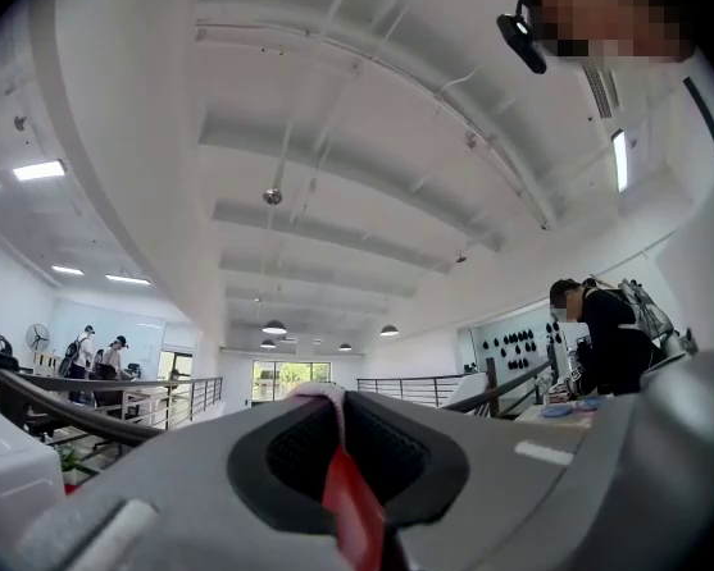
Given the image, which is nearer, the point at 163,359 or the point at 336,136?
the point at 336,136

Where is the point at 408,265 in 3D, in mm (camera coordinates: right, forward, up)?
(1359, 5075, 532)

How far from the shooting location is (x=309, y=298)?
611.9cm

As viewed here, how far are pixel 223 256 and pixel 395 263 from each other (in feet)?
14.107

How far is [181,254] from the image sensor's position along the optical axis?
210.3 cm

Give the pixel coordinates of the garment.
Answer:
[350, 512]

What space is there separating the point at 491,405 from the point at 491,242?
3.983 metres

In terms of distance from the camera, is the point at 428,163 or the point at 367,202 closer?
the point at 428,163

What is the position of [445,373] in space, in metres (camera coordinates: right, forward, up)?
(2.601, 5.079, -2.509)

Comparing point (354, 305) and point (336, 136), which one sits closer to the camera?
point (336, 136)

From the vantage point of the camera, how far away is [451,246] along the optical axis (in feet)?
14.483

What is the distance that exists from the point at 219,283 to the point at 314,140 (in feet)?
14.050

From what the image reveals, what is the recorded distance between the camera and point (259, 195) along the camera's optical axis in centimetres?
279.0

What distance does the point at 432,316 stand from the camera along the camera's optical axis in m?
5.652

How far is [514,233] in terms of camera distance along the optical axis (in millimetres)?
3782

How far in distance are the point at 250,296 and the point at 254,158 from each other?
426.7cm

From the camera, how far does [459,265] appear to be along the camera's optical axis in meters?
5.130

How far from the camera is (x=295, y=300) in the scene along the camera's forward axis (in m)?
5.901
